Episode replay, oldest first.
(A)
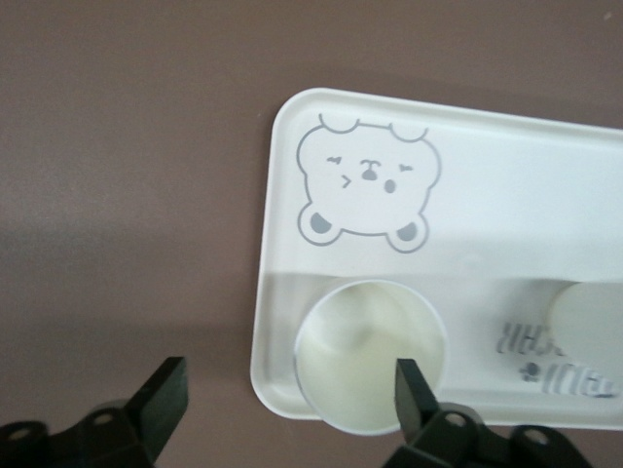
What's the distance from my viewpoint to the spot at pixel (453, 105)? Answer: 27.3 cm
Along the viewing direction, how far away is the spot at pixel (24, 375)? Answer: 24.4 cm
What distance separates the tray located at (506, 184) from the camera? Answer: 27.6 cm
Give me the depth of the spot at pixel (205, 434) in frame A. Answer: 25.8 cm
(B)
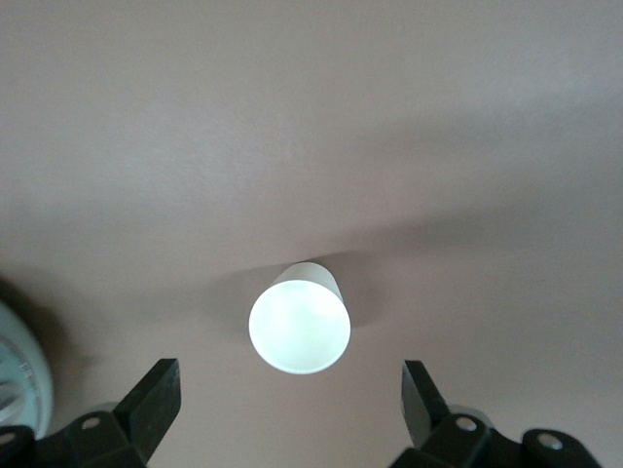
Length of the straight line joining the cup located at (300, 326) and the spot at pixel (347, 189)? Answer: 12.9 cm
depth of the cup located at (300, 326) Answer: 29.3 cm
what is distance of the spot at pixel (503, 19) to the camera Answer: 30.4 cm
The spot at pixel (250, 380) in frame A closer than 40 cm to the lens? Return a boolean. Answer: true
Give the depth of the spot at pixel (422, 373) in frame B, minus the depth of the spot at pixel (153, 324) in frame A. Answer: -11.7 cm
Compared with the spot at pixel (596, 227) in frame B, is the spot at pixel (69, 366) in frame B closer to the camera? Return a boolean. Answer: false
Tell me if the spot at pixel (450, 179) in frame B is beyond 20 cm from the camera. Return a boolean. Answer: true
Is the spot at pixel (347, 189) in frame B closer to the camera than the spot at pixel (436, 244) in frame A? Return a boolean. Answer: false
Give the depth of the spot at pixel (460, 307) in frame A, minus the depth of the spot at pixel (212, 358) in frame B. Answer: -11.1 cm
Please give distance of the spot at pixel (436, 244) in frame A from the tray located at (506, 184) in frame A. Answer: 7.0 cm
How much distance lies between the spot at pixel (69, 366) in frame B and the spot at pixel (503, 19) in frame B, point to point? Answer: 52.5 cm
